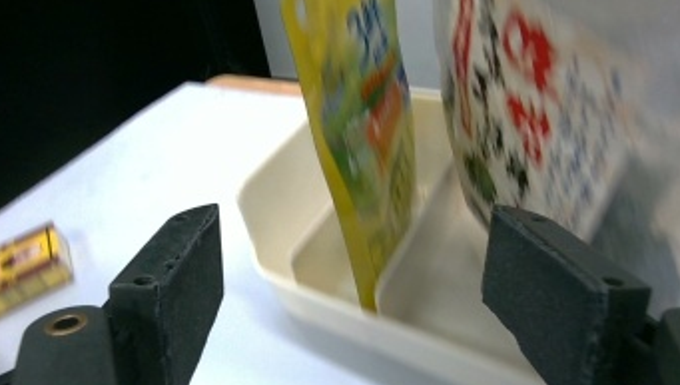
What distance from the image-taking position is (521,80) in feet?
0.477

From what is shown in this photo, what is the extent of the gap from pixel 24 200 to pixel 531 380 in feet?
1.607

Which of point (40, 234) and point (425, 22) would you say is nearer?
point (40, 234)

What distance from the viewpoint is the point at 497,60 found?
0.506ft

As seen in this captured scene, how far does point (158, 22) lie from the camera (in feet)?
4.813

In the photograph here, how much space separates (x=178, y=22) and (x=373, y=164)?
61.01 inches

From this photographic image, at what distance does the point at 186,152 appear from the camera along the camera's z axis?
0.458 meters

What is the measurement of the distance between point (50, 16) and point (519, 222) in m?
1.487

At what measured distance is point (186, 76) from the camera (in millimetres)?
1631

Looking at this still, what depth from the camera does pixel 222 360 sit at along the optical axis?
260mm

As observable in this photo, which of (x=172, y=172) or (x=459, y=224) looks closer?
(x=459, y=224)

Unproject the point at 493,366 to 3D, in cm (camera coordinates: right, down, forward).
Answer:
(6.5, 7.4, 18.4)

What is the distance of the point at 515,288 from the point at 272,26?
5.578 feet

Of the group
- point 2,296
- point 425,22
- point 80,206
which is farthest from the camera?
point 425,22

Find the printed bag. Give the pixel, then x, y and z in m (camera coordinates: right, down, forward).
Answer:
(531, 106), at (0.062, -0.028, 0.145)

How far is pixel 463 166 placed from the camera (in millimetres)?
232

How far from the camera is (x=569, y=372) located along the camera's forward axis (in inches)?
2.99

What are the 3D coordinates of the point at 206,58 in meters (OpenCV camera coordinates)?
(-0.458, -0.457, 1.468)
